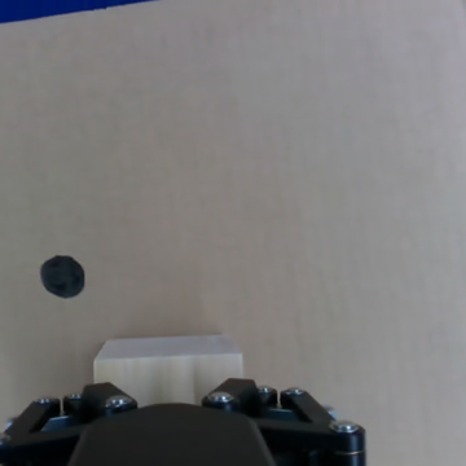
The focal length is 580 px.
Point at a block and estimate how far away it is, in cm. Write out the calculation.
Position in the image: (166, 369)
Edges: (95, 373), (242, 368)
Apparent size = √((242 − 95)² + (373 − 368)²) = 147 px
Real size ≈ 5.3 cm
Distance from the camera = focal length × real size / apparent size = 580 × 5.3 / 147 = 20.9 cm
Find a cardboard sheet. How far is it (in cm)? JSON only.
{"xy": [236, 148], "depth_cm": 29.7}
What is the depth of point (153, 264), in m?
0.295
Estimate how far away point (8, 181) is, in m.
0.297
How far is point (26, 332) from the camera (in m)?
0.293
